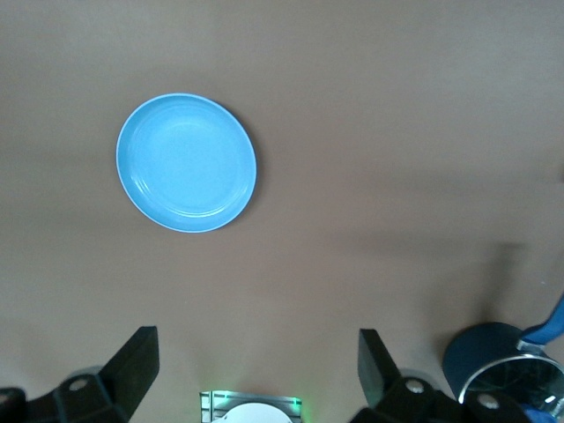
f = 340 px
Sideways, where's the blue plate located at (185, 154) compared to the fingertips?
12.8 centimeters to the left
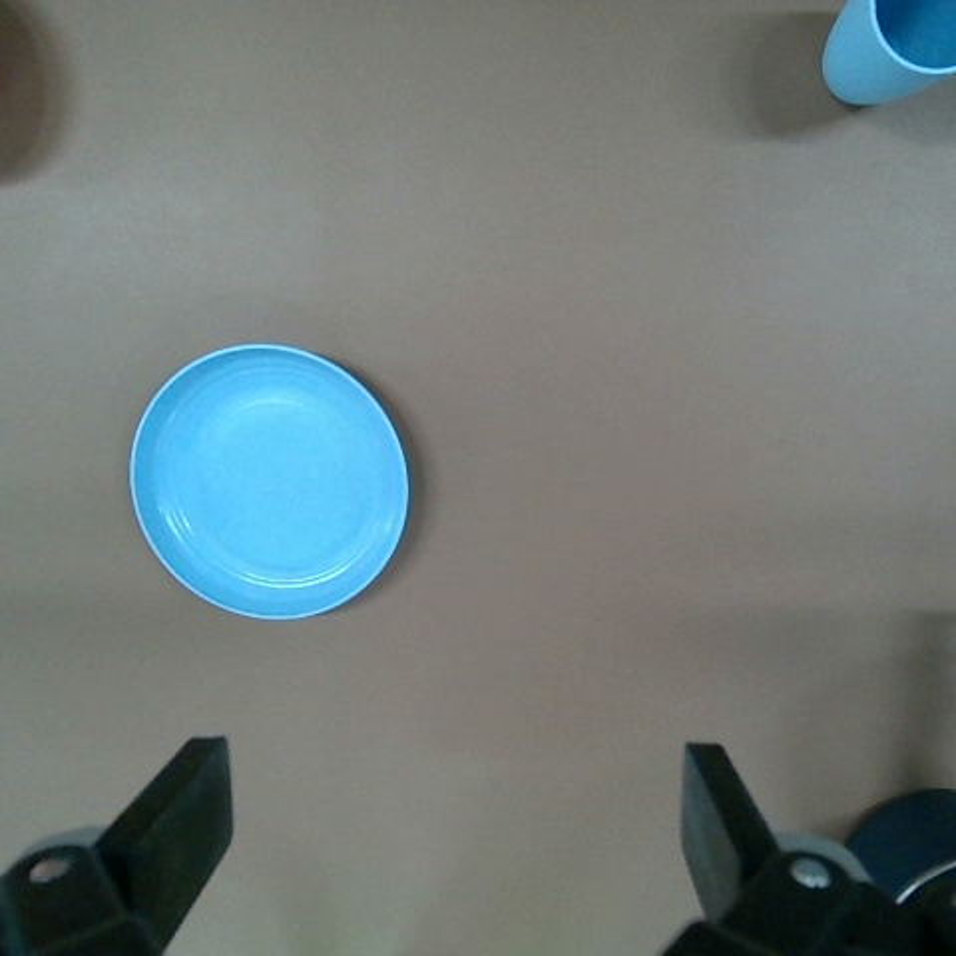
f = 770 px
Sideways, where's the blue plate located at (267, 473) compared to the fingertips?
16.5 centimeters to the left
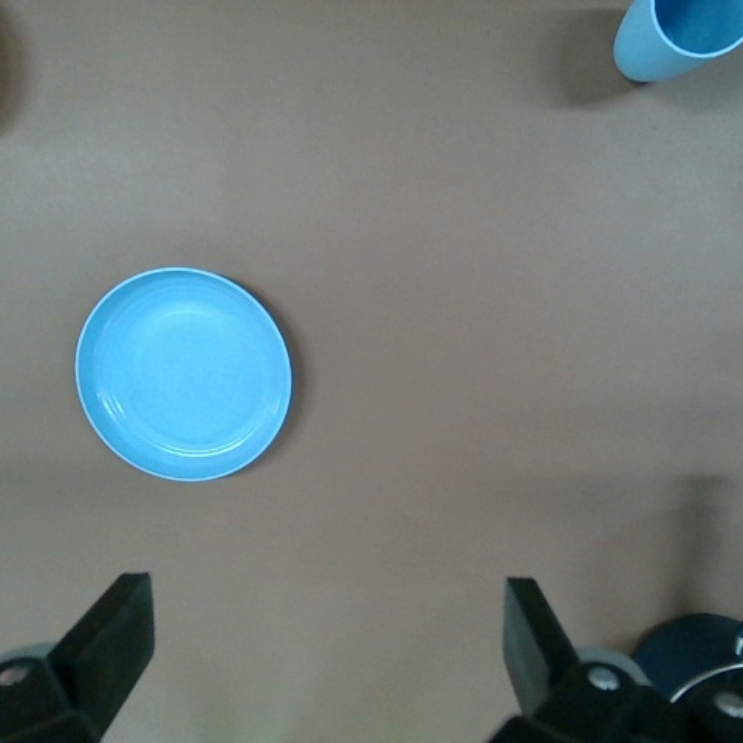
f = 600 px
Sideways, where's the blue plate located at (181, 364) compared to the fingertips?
16.5 centimeters to the left
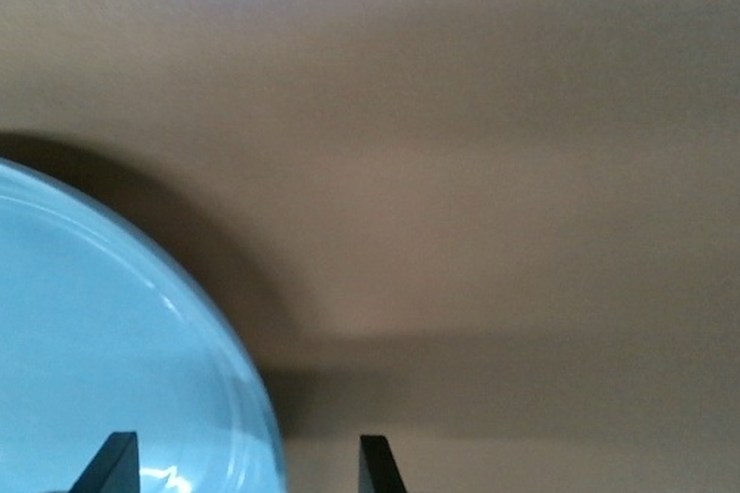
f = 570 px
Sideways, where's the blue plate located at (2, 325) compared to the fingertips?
8.3 centimeters to the left
